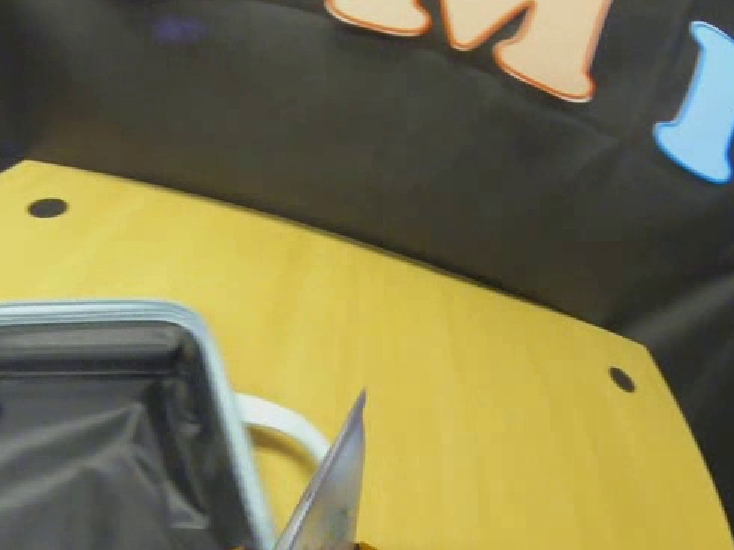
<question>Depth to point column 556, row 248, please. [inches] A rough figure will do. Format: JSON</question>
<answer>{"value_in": 25}</answer>
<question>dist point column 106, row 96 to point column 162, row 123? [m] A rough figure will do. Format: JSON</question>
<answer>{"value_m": 0.10}</answer>
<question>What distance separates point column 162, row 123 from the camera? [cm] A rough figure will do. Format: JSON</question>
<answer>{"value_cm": 58}</answer>
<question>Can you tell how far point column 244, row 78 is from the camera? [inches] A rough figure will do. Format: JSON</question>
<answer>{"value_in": 21}</answer>
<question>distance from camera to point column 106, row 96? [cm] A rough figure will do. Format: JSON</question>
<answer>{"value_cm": 54}</answer>
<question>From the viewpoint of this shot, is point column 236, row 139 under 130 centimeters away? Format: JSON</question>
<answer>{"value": true}</answer>
